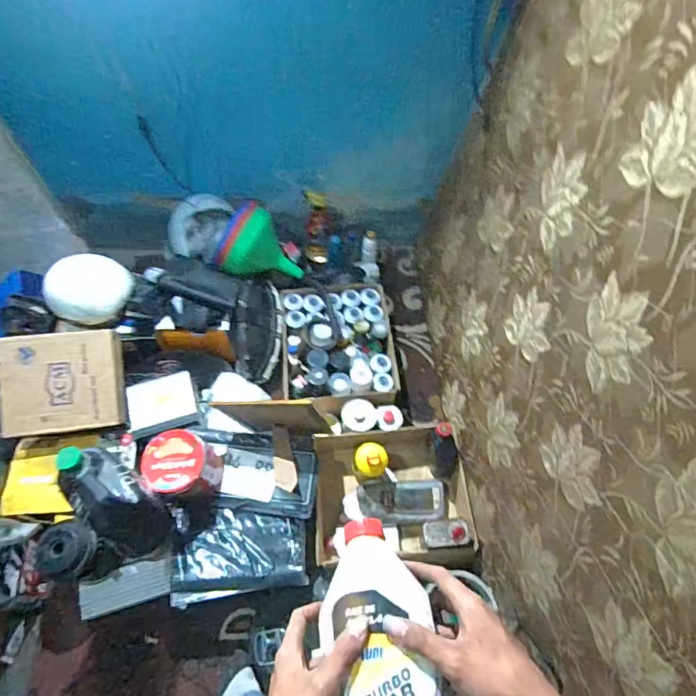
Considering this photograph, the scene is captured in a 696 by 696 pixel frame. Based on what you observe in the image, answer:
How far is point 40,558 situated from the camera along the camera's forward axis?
1.207 m

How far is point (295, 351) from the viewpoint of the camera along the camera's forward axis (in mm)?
1435

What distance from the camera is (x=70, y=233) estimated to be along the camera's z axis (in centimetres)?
178.8

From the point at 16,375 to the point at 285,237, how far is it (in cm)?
94.1

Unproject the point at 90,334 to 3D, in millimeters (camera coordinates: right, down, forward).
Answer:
(-730, -39, 1306)

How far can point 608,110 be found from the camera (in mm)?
715

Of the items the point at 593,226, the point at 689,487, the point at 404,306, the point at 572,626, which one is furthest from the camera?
the point at 404,306

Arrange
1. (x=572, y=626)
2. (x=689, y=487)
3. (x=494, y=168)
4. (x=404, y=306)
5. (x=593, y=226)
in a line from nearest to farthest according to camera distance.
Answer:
(x=689, y=487)
(x=593, y=226)
(x=572, y=626)
(x=494, y=168)
(x=404, y=306)

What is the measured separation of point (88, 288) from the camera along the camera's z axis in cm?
134.9

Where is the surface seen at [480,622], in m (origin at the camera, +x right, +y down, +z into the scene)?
(0.115, 0.238, 0.399)

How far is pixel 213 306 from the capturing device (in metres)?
1.403

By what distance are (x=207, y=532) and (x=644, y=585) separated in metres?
0.948

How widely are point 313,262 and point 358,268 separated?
0.569ft

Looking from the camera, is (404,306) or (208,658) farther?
(404,306)

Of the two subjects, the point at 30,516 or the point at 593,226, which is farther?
the point at 30,516

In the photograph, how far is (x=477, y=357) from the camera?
3.946ft

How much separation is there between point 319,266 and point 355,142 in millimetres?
449

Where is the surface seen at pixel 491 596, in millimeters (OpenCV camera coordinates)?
(345, 597, 1106)

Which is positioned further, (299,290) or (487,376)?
(299,290)

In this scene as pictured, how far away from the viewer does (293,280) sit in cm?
151.2

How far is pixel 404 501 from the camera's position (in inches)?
51.94

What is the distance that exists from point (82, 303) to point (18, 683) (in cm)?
98.7

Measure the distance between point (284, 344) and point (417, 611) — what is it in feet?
3.692
